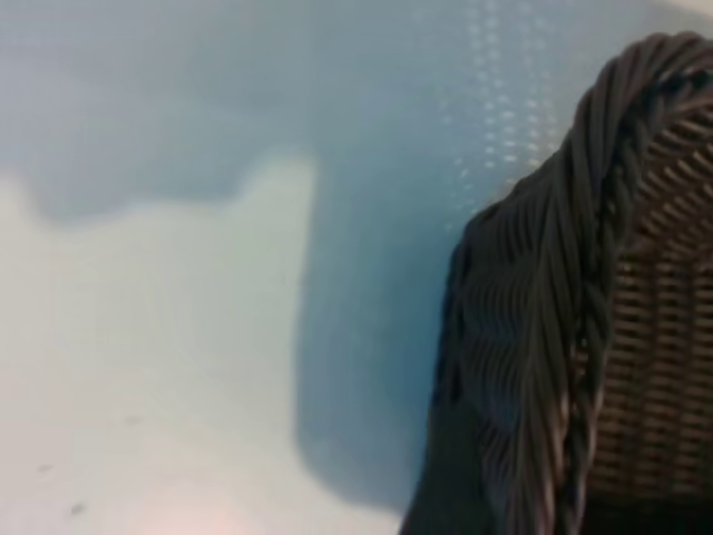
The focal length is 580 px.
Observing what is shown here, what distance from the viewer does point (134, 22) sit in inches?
6.69

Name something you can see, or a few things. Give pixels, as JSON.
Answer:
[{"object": "basket", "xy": [580, 334]}]

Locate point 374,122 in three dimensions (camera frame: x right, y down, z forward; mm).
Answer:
(4, -45, 201)

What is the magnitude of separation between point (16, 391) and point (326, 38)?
0.143 m

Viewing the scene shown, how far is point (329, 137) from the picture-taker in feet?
0.638

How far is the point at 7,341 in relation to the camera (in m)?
0.162

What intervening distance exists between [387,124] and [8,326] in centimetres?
13.2

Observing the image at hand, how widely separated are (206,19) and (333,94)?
45 millimetres

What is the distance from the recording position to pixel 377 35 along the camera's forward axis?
19.9 cm

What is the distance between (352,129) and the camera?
0.198 metres

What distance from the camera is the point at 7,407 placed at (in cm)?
16.3

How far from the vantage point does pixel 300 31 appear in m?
0.188

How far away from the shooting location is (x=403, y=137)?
0.674ft

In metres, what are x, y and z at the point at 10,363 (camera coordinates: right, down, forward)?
(-0.099, 0.031, 0.163)

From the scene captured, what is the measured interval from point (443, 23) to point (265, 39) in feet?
0.218
